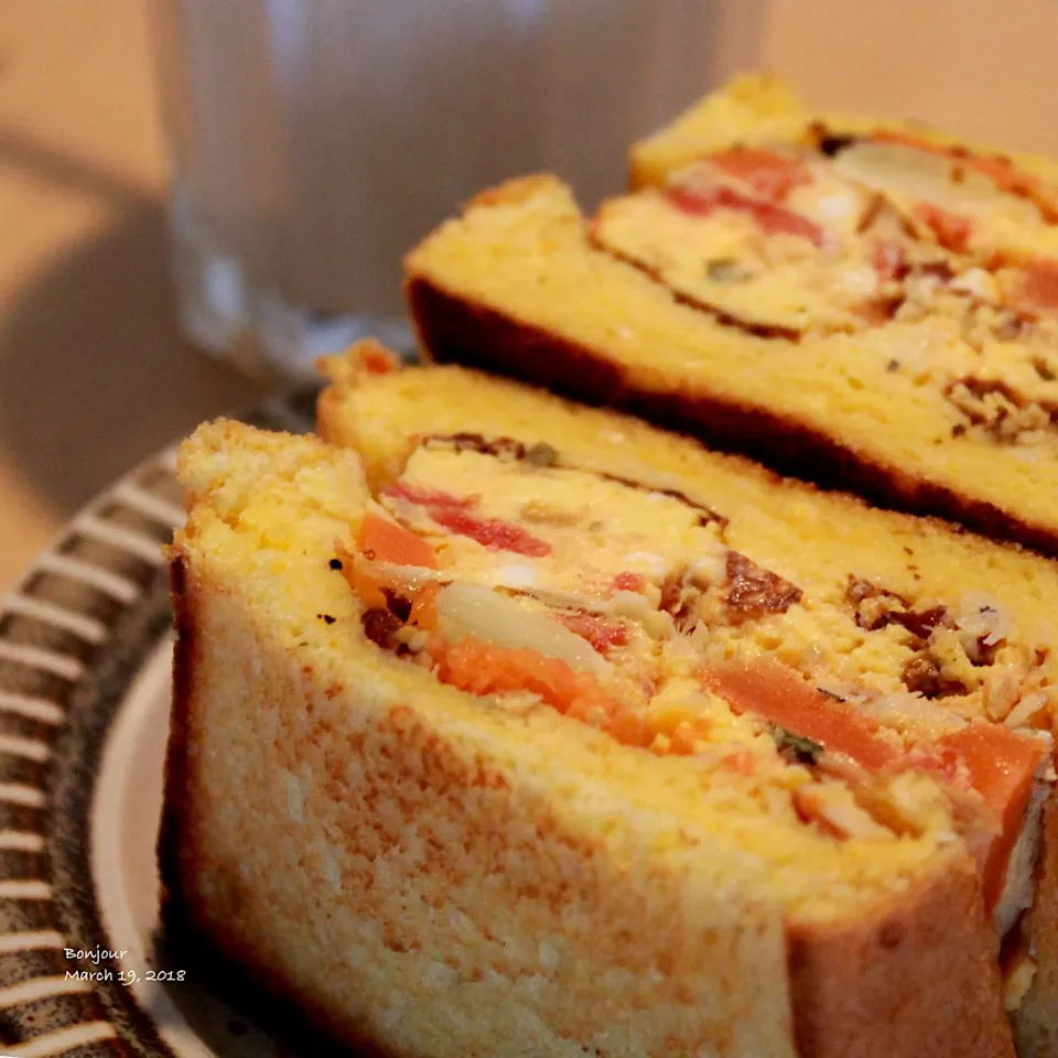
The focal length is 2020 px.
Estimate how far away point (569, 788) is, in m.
0.212
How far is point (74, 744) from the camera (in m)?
0.274
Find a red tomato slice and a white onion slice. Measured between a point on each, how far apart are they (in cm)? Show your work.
Red tomato slice: at (799, 710), depth: about 22.9 cm
White onion slice: at (511, 627), depth: about 23.1 cm
Difference across the image: about 3.4 cm
Depth difference = 23.1 - 22.9 = 0.2 cm
Distance = sqrt(difference across the image^2 + depth difference^2) = sqrt(3.4^2 + 0.2^2) = 3.4 cm
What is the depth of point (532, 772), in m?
0.214
